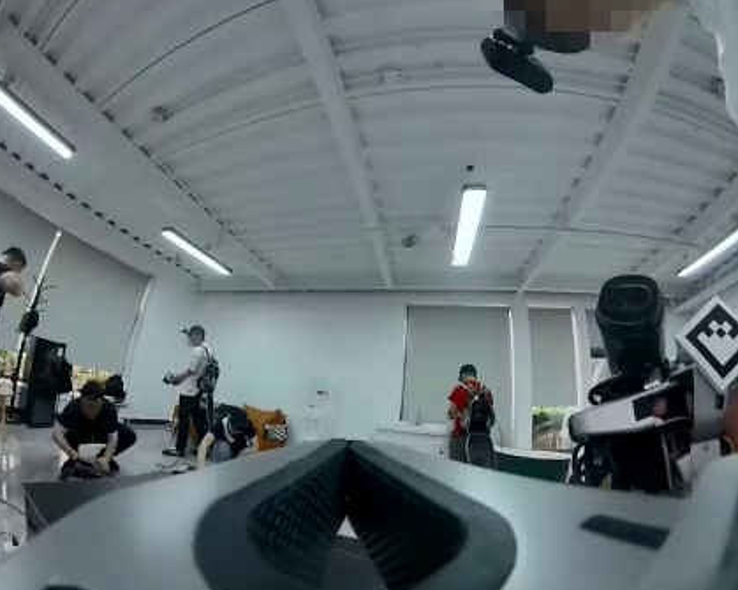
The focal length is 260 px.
**Question:** The surface at (495, 386) or the surface at (541, 169), which one's closer?
**Answer:** surface at (541, 169)

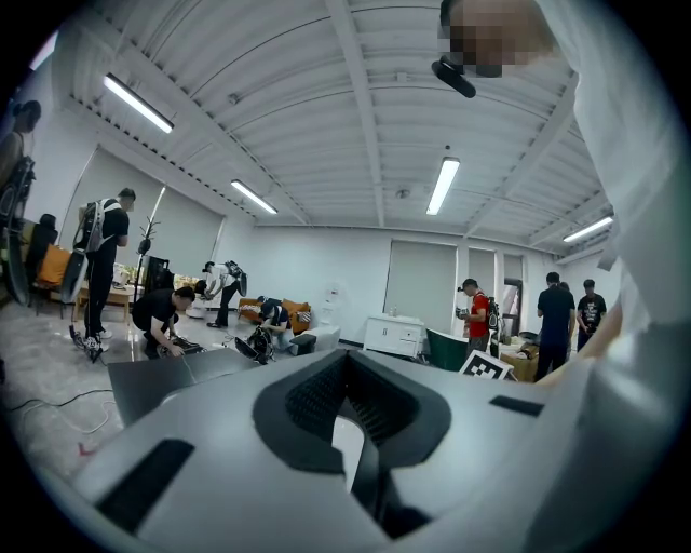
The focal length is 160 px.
**Question:** The surface at (244, 166) or the surface at (441, 213), which one's closer?
**Answer:** surface at (244, 166)

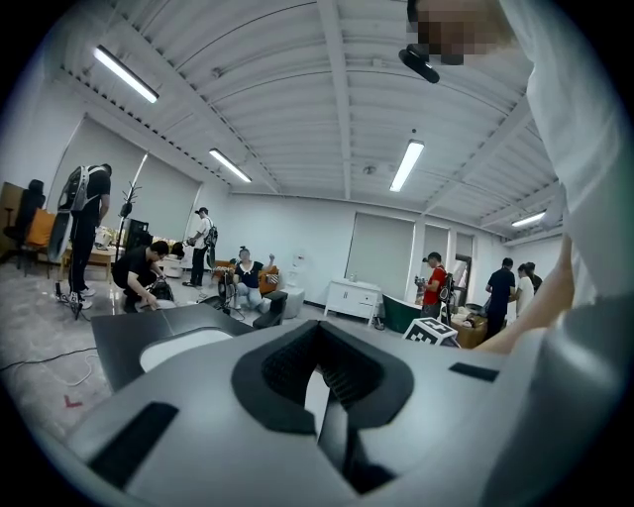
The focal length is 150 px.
**Question:** The surface at (402, 304) or the surface at (365, 185), which one's closer?
**Answer:** surface at (402, 304)

